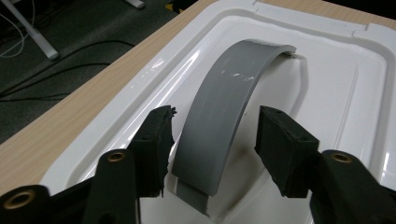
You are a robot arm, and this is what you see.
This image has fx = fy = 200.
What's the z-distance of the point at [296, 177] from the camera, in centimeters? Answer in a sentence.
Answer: From the lens, the point at [296, 177] is about 7.5 cm away.
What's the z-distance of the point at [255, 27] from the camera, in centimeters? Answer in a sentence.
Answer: From the lens, the point at [255, 27] is about 32.5 cm away.
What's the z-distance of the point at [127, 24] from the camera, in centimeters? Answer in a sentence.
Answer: From the lens, the point at [127, 24] is about 154.4 cm away.
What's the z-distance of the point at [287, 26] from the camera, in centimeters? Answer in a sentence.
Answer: From the lens, the point at [287, 26] is about 31.5 cm away.
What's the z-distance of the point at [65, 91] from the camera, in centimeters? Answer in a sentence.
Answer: From the lens, the point at [65, 91] is about 123.1 cm away.
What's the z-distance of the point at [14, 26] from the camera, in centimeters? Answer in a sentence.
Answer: From the lens, the point at [14, 26] is about 157.0 cm away.
